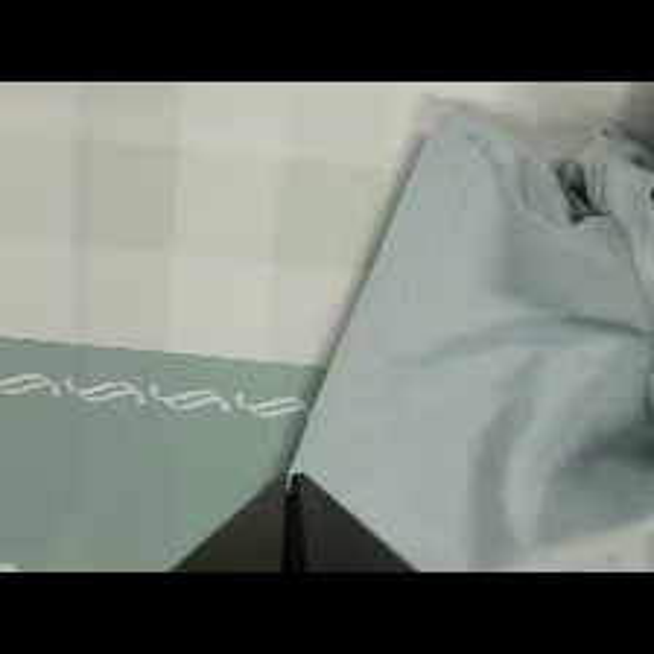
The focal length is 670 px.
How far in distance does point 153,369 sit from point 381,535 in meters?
0.136

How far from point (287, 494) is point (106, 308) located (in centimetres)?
16.3

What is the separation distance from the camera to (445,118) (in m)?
0.286

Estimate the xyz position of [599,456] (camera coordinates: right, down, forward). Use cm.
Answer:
(15.1, 4.5, 32.0)

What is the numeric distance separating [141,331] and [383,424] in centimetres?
12.1

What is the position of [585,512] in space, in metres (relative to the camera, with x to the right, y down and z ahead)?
(0.145, 0.072, 0.323)

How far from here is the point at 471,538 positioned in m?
0.328

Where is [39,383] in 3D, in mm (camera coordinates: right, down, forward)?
(-112, 9, 306)

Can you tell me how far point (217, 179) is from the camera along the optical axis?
0.292 m

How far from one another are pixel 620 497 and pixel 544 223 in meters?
0.137

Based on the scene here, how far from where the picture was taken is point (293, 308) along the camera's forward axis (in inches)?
12.02

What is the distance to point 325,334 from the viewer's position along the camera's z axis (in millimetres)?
308

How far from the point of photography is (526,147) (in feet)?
0.947

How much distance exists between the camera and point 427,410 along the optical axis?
316 mm

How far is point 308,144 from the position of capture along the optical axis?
289mm

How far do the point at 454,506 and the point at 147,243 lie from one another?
0.623 feet

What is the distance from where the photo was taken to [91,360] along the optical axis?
306mm

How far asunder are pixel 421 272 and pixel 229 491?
0.448 ft
